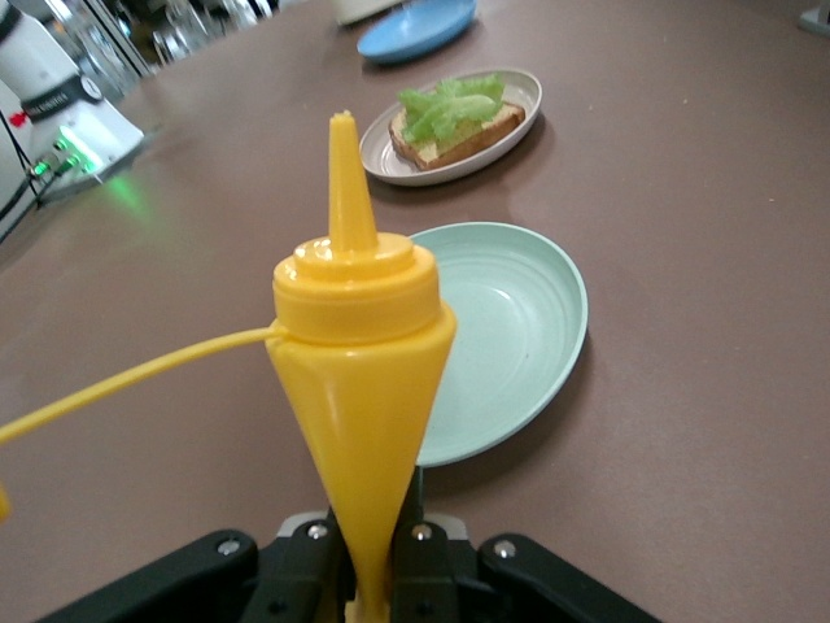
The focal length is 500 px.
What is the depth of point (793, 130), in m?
0.360
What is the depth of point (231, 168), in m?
0.696
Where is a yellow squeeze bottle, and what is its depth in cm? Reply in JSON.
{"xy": [365, 325], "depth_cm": 9.9}
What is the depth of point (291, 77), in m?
0.893
